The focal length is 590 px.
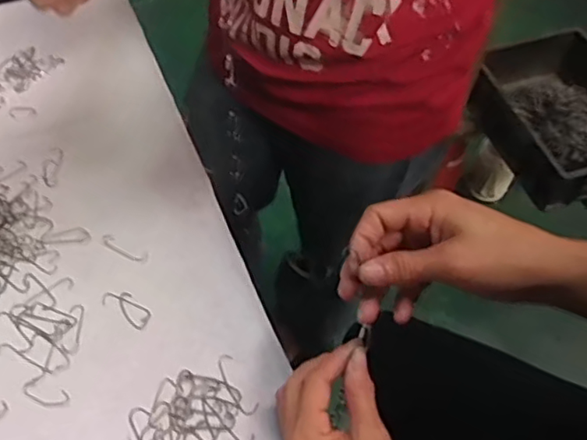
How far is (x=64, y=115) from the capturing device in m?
0.602

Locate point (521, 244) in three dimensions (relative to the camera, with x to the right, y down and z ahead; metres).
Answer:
(0.131, 0.014, 0.351)

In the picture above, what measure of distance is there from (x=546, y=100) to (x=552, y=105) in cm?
2.5

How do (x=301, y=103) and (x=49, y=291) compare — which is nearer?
(x=49, y=291)

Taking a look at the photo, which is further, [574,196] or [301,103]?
[574,196]

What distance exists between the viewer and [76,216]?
533mm

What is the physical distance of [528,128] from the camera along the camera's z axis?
3.599ft

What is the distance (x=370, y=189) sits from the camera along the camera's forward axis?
2.266 ft

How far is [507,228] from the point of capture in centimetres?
35.4

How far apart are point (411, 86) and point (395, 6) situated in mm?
88

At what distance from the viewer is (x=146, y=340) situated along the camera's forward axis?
0.467 meters

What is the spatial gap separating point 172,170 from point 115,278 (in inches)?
5.02

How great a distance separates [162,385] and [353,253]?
0.191 metres

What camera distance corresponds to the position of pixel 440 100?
1.966 feet

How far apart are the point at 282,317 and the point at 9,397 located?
71.0 cm

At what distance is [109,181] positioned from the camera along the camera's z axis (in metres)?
0.559

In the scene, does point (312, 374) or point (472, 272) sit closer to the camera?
point (472, 272)

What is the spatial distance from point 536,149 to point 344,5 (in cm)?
66.6

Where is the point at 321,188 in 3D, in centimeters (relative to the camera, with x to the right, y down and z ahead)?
(3.3, -3.8, 70.7)

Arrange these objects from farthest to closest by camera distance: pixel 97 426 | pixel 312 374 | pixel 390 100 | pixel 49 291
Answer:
1. pixel 390 100
2. pixel 49 291
3. pixel 97 426
4. pixel 312 374

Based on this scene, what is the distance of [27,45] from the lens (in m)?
0.657

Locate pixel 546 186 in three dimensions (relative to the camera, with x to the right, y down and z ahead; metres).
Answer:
(0.456, -0.061, 1.101)

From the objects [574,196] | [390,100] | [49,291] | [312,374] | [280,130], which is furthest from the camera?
[574,196]
